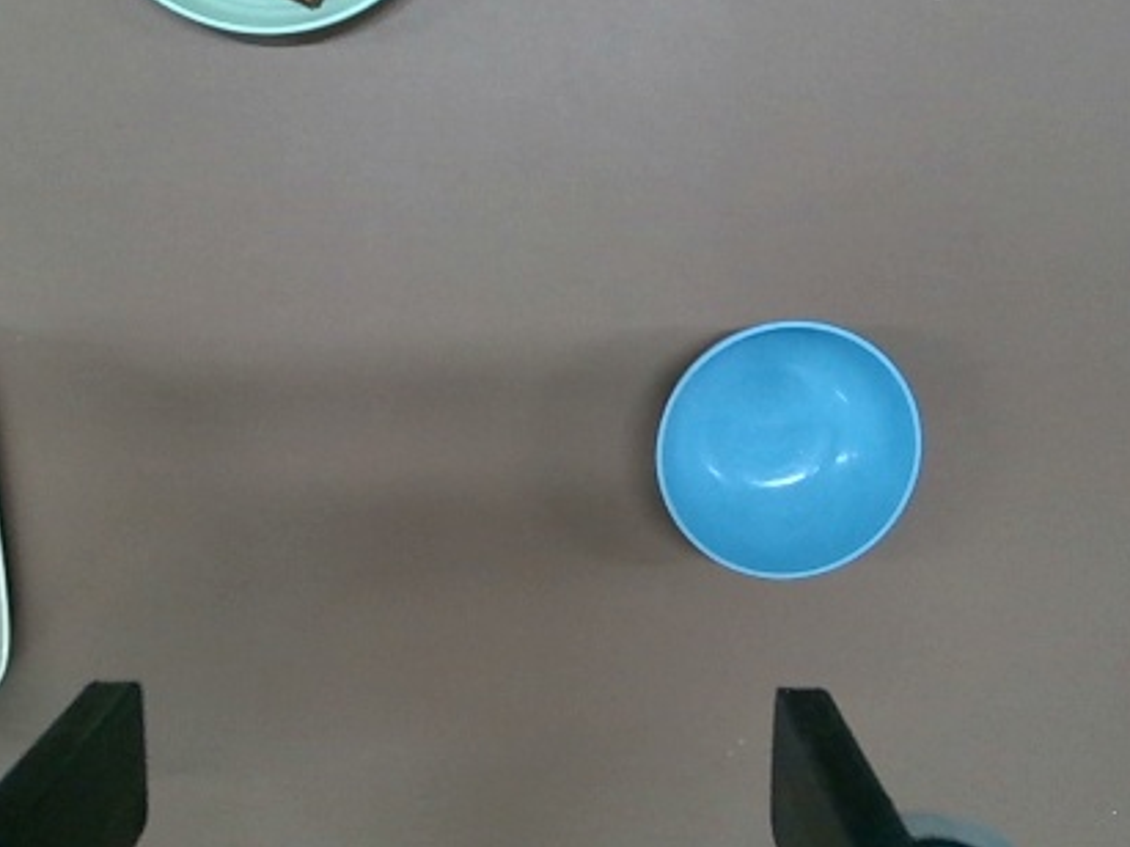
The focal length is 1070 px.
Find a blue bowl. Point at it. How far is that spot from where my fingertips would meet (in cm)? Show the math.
Where the fingertips would meet: pixel (464, 711), depth ~ 16.4 cm
Blue bowl: pixel (787, 435), depth ~ 58.2 cm
Ahead = object depth - fingertip depth = 58.2 - 16.4 = 41.8 cm
Right of the fingertips ~ 15.1 cm
Down from the fingertips ~ 0.7 cm
Total distance = sqrt(ahead**2 + right**2 + down**2) = sqrt(41.8**2 + 15.1**2 + 0.7**2) = 44.4 cm
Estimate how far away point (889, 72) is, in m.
0.561
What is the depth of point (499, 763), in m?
0.619
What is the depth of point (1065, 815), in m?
0.629
